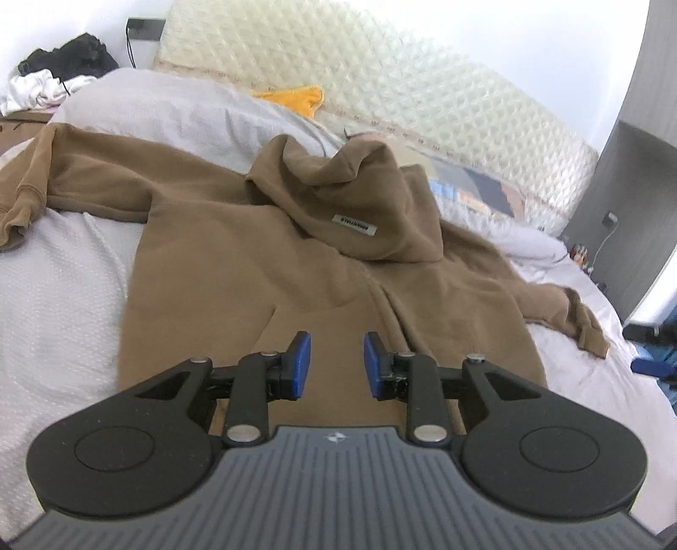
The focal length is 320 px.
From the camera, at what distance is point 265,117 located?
652mm

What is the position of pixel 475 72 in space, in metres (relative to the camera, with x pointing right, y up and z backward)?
(0.463, 0.661, -0.862)

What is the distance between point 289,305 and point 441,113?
2.930ft

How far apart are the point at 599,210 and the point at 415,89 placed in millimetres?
1158

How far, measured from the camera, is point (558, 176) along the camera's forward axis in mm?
1080

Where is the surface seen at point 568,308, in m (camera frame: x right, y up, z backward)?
(0.547, -0.096, -0.610)

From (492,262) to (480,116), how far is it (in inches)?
24.49

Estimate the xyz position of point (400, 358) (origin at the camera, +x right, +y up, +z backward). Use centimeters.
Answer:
(2.0, -3.0, -10.1)

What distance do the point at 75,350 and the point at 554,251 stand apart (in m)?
1.155

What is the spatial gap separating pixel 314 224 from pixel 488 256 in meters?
0.388

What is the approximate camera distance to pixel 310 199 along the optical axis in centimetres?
47.4

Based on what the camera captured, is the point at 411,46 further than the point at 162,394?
Yes

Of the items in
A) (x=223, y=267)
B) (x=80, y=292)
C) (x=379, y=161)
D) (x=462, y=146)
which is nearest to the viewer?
(x=80, y=292)

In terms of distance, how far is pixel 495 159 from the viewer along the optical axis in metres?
1.020

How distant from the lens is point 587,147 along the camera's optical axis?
102.3cm

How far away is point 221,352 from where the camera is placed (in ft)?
0.853

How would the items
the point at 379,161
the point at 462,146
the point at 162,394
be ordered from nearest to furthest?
1. the point at 162,394
2. the point at 379,161
3. the point at 462,146

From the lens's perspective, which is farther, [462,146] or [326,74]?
[462,146]

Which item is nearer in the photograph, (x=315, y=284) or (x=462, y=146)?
(x=315, y=284)

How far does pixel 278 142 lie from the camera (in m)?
0.526

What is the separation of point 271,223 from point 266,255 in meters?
0.073

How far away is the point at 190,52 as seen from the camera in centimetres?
76.1

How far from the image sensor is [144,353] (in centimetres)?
22.6
